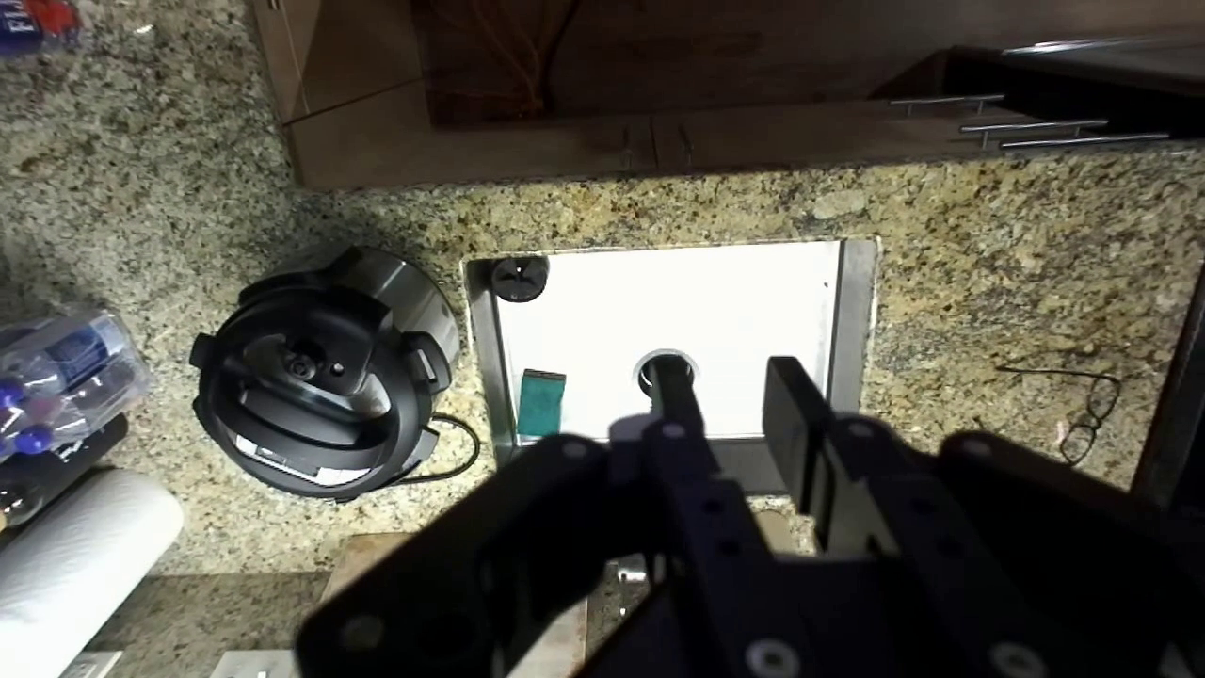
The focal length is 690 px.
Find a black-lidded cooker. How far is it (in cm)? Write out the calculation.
Position in the image: (325, 381)
Opposite edges: (291, 272), (369, 491)
Apparent size = sqrt((369 - 291)^2 + (491 - 272)^2) = 232 px
Physical size: about 24.2 cm
Distance = focal length * physical size / apparent size = 690 * 24.2 / 232 = 72.0 cm
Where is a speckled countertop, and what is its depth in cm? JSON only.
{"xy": [988, 282], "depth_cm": 86.8}
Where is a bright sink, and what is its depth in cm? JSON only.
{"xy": [678, 302], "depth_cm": 107.0}
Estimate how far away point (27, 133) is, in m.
0.811
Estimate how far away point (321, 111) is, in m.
0.987
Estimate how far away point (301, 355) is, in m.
0.648
